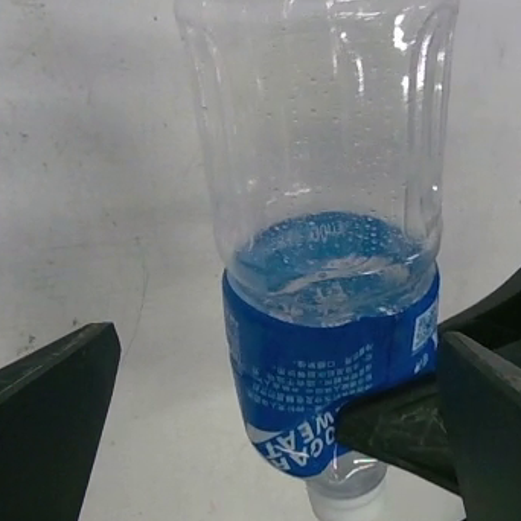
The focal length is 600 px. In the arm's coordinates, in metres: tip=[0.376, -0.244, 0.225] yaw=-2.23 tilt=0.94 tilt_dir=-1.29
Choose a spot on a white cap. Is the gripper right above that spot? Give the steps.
White cap: pixel (346, 515)
Where the gripper would land: (40, 252)
Error right in the image ≈ 0.054 m
Error up in the image ≈ -0.082 m
Image right, in the arm's axes = (cos(yaw), sin(yaw)) = (cos(-2.23), sin(-2.23)) = (-0.612, -0.790)
Image up, in the arm's axes = (-sin(yaw), cos(yaw)) = (0.790, -0.612)
Move = error right * image right + error up * image up = 0.054 * (-0.612, -0.790) + (-0.082) * (0.790, -0.612) = (-0.098, 0.008) m
Goal = tip + move = (0.376, -0.244) + (-0.098, 0.008) = (0.278, -0.236) m
Distance to move = sqrt((-0.098)^2 + 0.008^2) = 0.098 m
Lined up (within 0.02 m)? 0.098 >= 0.02, so no
